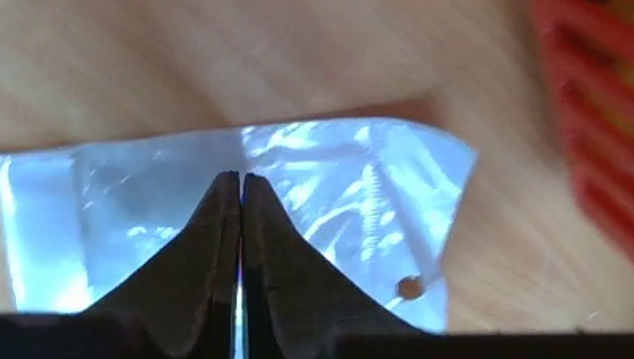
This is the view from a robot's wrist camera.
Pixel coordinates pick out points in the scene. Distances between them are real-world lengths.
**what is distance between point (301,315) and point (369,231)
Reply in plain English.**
It comes to 4 in.

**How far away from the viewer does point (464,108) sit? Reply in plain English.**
Point (464,108) sits about 7 in away.

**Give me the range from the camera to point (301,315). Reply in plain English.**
3 in or so.

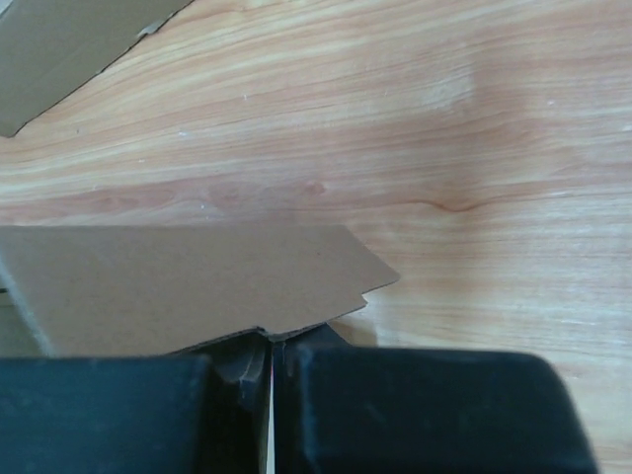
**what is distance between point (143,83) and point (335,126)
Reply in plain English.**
It comes to 5 in.

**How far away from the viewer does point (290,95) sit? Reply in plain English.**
Point (290,95) sits about 8 in away.

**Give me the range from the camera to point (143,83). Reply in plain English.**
9 in or so.

